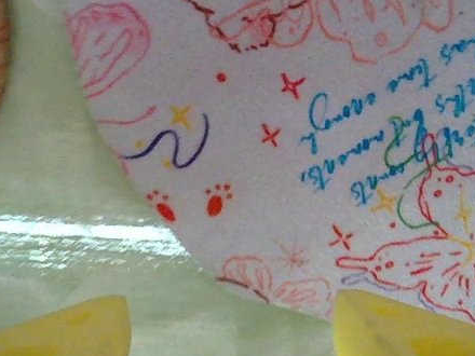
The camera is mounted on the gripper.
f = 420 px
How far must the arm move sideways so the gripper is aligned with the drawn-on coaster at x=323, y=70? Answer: 21 mm to the right
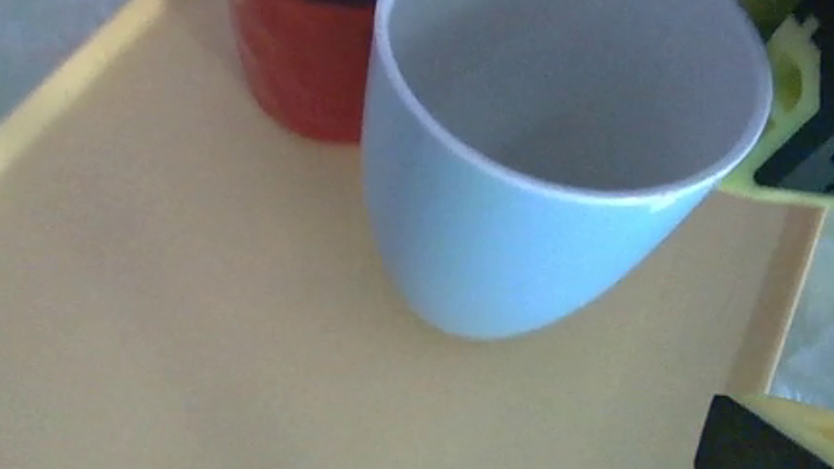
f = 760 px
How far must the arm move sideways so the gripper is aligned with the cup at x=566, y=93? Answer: 66 mm to the right
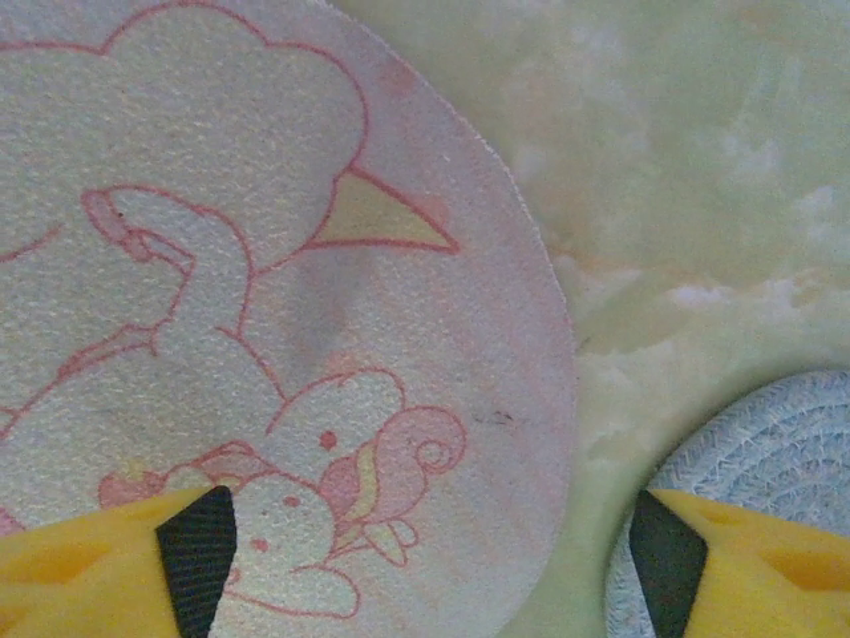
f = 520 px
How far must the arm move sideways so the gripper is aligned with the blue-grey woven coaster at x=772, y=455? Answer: 85 mm to the right
